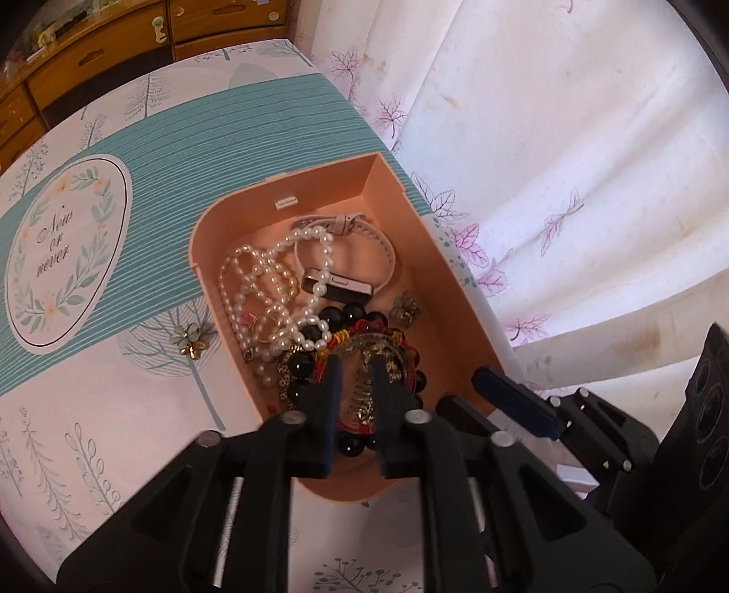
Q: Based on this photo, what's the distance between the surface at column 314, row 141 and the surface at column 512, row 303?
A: 0.277 m
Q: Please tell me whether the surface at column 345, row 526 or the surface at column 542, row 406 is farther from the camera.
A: the surface at column 345, row 526
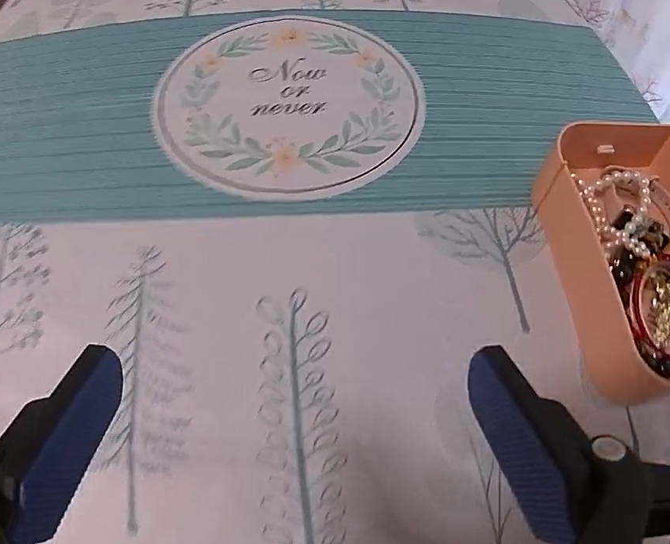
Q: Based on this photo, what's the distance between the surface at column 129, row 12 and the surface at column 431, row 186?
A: 0.300 m
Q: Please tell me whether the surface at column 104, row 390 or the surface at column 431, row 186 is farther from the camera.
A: the surface at column 431, row 186
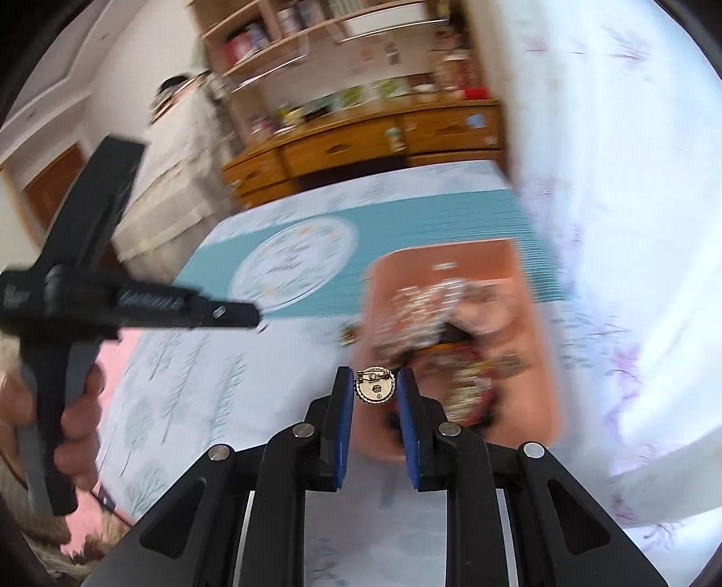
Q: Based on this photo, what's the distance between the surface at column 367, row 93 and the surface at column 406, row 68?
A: 0.265 m
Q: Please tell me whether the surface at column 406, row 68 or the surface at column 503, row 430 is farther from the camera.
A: the surface at column 406, row 68
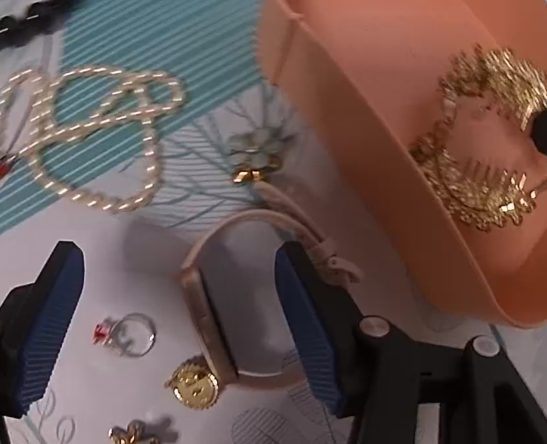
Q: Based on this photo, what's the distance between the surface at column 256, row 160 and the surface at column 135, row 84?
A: 0.051 m
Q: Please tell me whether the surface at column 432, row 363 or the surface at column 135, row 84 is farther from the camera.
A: the surface at column 135, row 84
